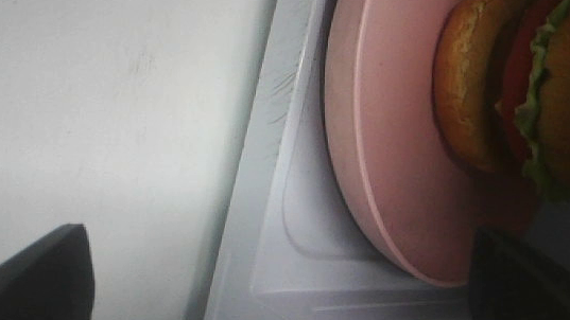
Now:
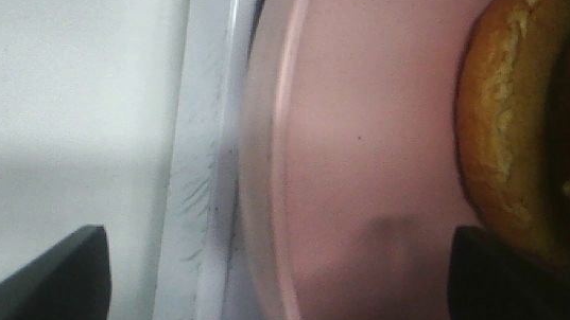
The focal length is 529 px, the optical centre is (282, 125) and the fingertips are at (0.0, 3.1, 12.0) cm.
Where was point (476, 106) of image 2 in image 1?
[448, 56]
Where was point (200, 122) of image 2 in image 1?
[288, 41]
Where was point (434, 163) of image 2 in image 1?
[418, 90]
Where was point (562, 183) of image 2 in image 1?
[494, 103]
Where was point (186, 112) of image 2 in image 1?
[277, 35]
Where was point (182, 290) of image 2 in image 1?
[267, 140]
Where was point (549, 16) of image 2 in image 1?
[495, 9]
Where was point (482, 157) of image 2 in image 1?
[449, 87]
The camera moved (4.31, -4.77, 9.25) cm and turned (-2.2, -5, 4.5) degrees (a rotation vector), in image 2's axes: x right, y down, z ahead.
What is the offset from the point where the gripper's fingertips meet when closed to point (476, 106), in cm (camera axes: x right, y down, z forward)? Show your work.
Match in image 1: (448, 56)
Lens distortion: small
With the camera's turn undone = (448, 56) rotated by (2.2, 5, -4.5) degrees = (494, 18)
Parallax in y = 18 - 106 = -88 px
Pixels from centre = 18 - 125 = -107 px
Depth = (focal length × move down - pixels from centre × move ahead) / parallax = (529 × (-4.77) - (-107) × 9.25) / (-88) = (-2523.33 - (-989.75)) / (-88) = -1533.58 / (-88) = 17.4 cm
Right of the camera = (x - centre x) × depth / focal length = (476 - 282) × 17.4 / 529 = 6.4 cm
Down from the camera = (y - centre y) × depth / focal length = (106 - 125) × 17.4 / 529 = -0.6 cm
From the fingertips = (right, down, depth) - fingertips = (6.4, -0.6, 17.4) - (0.0, 3.1, 12.0) = (6.4, -3.7, 5.4) cm
Between the fingers? no
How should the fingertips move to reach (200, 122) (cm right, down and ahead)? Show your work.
Match in image 1: (288, 41)
Lens distortion: small
With the camera's turn undone = (288, 41) rotated by (2.2, 5, -4.5) degrees = (327, 18)
Parallax in x = 327 - 200 = 127 px
Pixels from centre = 327 - 282 = 45 px
Depth = (focal length × move right - pixels from centre × move ahead) / parallax = (529 × 4.31 - 45 × 9.25) / 127 = (2279.99 - 416.25) / 127 = 1863.74 / 127 = 14.7 cm
Right of the camera = (x - centre x) × depth / focal length = (200 - 282) × 14.7 / 529 = -2.3 cm
Down from the camera = (y - centre y) × depth / focal length = (122 - 125) × 14.7 / 529 = -0.1 cm
From the fingertips = (right, down, depth) - fingertips = (-2.3, -0.1, 14.7) - (0.0, 3.1, 12.0) = (-2.3, -3.2, 2.7) cm
Between the fingers? no
